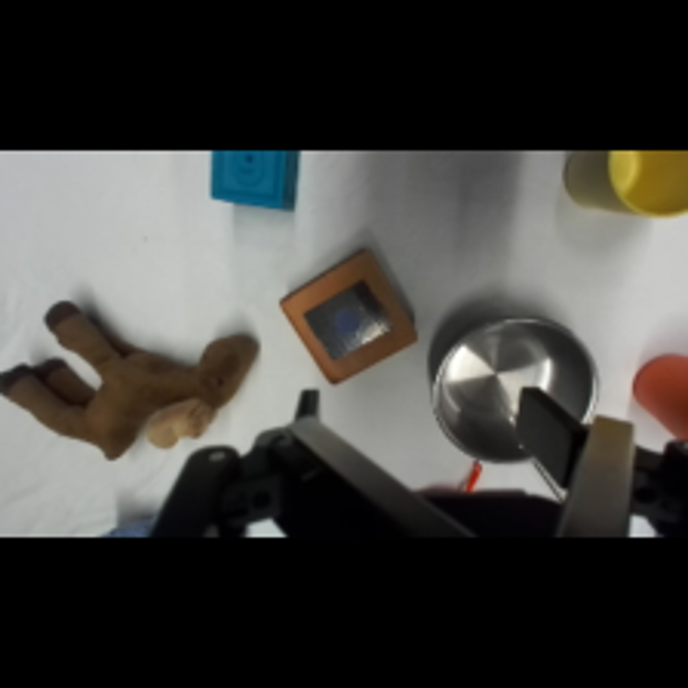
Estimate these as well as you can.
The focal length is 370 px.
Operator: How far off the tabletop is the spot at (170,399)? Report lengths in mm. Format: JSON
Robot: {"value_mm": 47}
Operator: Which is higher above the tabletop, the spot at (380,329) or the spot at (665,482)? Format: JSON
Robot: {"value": "spot at (665,482)"}
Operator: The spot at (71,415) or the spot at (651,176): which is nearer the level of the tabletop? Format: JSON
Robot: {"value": "spot at (651,176)"}
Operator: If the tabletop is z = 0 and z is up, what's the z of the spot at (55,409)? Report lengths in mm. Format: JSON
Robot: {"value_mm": 46}
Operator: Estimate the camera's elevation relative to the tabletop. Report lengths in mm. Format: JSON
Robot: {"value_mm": 346}
